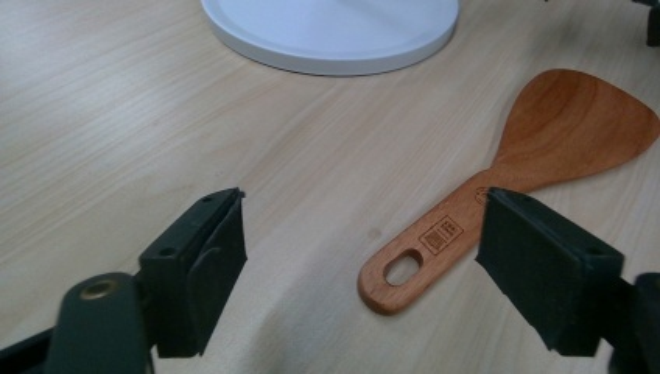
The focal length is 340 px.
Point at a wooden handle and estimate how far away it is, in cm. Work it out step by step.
Position in the image: (441, 237)
Edges: (424, 217), (459, 256)
Size in the image = √((459 − 424)² + (256 − 217)²) = 52 px
Real size ≈ 2.3 cm
Distance from the camera = focal length × real size / size in the image = 340 × 2.3 / 52 = 15.0 cm
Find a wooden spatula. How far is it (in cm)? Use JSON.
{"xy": [581, 128], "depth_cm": 20.0}
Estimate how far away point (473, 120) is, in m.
0.209
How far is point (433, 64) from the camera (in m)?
0.240
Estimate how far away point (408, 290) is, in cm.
14.1
